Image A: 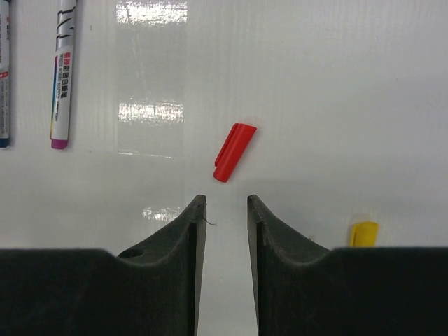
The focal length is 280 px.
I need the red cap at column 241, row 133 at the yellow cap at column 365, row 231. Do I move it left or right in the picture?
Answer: right
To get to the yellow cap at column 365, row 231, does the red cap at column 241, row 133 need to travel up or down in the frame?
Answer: down
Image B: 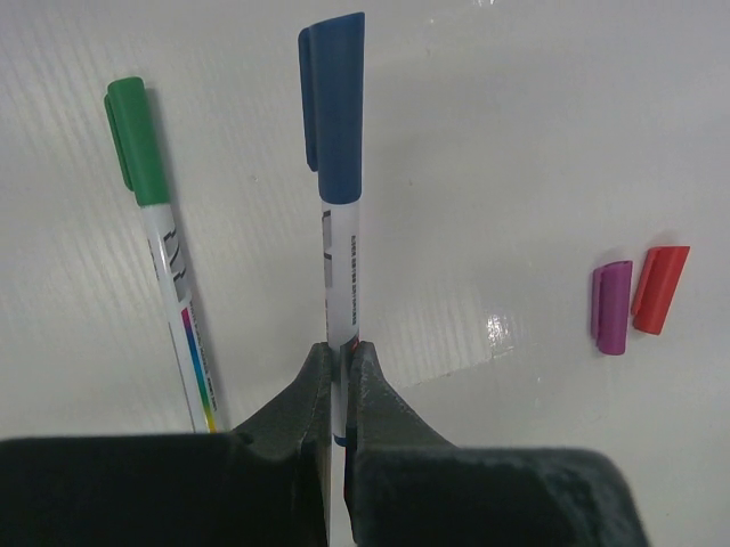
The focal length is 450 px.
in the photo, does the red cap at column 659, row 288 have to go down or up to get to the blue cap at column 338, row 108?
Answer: up
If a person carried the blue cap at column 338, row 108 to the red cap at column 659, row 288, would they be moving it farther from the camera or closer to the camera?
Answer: farther
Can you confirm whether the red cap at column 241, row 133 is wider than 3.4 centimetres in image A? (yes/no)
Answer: no
